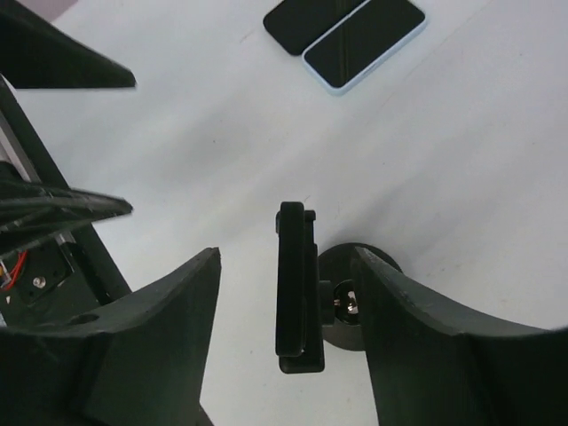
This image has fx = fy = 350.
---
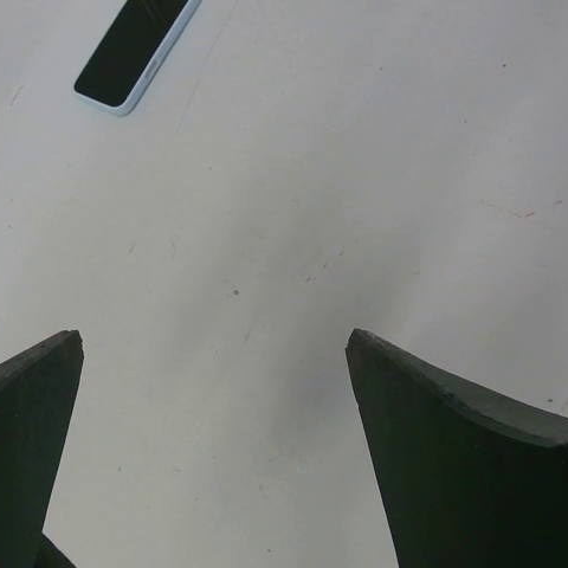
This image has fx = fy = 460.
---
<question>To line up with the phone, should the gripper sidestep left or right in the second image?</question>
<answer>Left</answer>
